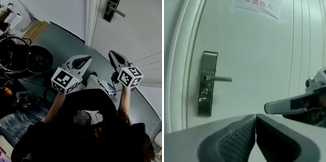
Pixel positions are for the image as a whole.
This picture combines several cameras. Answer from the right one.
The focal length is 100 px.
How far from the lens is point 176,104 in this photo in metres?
0.464

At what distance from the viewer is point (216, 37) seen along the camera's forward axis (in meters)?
0.481

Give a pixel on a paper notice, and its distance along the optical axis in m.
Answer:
[256,1], 0.494 m

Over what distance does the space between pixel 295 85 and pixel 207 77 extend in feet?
1.701

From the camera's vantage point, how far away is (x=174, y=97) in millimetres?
459

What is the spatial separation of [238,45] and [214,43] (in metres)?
0.125

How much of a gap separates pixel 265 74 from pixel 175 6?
63.9 centimetres

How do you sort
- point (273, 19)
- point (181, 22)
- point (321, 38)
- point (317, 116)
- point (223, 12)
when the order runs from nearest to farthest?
point (317, 116) < point (181, 22) < point (223, 12) < point (273, 19) < point (321, 38)

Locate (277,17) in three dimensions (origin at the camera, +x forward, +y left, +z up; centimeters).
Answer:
(53.1, -19.8, 39.5)

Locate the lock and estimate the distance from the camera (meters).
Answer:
(207, 83), 0.487 meters

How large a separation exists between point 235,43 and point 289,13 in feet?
1.440

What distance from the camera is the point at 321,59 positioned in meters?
0.633

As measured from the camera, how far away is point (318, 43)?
615 mm

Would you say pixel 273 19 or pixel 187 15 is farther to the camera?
pixel 273 19

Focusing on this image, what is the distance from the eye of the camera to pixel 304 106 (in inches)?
6.80

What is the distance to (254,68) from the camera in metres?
0.538

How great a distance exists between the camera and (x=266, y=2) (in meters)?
0.505

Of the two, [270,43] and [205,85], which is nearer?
[205,85]

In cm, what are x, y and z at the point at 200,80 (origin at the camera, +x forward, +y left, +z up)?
(48.1, 21.6, 0.0)
